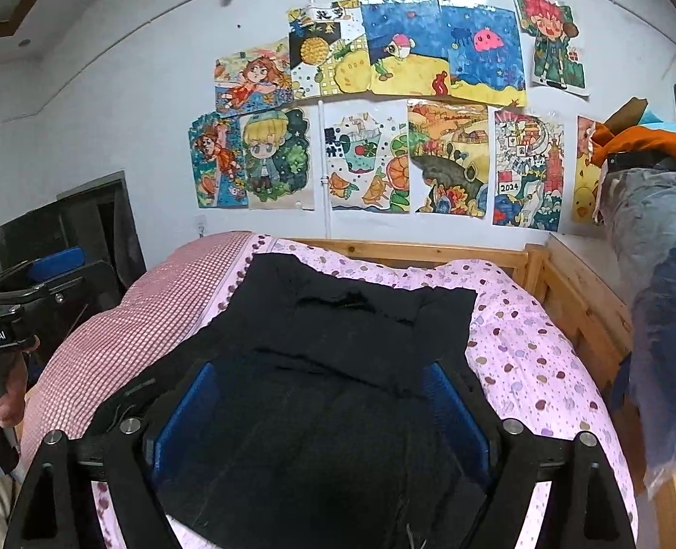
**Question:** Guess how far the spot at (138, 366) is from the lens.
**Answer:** Depth: 17.1 inches.

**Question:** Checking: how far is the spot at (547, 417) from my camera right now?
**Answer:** 12.6 inches.

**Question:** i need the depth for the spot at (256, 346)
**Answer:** About 19.8 inches.

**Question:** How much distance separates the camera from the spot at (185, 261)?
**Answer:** Approximately 26.7 inches.

